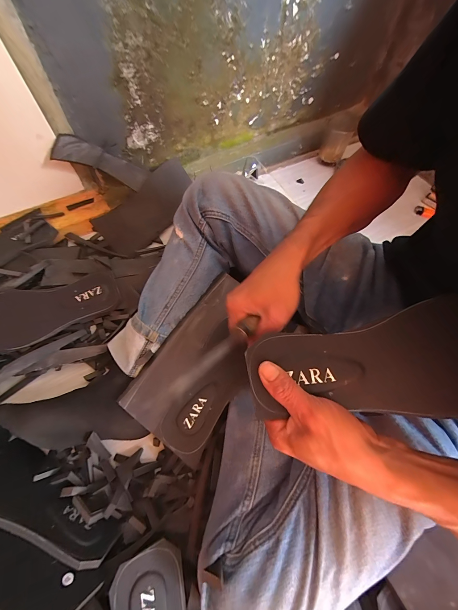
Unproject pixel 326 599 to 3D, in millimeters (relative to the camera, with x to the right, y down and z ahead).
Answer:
(91, 274, 241)

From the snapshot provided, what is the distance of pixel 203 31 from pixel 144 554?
795mm

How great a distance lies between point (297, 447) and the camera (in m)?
0.213

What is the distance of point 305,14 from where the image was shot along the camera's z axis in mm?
519

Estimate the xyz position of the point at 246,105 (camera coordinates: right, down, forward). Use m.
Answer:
(0.040, -0.468, 0.605)

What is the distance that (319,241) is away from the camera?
29.9 cm

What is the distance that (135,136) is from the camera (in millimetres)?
546

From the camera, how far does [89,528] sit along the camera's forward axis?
31.7cm

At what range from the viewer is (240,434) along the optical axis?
1.157 feet

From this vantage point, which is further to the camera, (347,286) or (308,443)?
(347,286)

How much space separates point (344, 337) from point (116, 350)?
1.118ft

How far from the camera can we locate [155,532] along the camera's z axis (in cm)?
32.5

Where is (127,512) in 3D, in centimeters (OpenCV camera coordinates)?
(-13.5, 27.7, 34.5)

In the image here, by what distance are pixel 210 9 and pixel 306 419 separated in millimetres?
649

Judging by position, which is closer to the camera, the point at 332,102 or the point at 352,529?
the point at 352,529

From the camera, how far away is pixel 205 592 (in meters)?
0.247

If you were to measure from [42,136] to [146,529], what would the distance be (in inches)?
25.30

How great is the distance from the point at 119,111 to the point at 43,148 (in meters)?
0.158

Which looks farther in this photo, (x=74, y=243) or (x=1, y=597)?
(x=74, y=243)

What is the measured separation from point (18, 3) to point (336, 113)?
72.7 centimetres

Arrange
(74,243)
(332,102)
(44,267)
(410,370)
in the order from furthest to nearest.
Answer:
(332,102)
(74,243)
(44,267)
(410,370)

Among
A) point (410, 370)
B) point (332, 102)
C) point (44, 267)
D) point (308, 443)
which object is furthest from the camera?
point (332, 102)

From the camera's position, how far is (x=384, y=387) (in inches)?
8.99
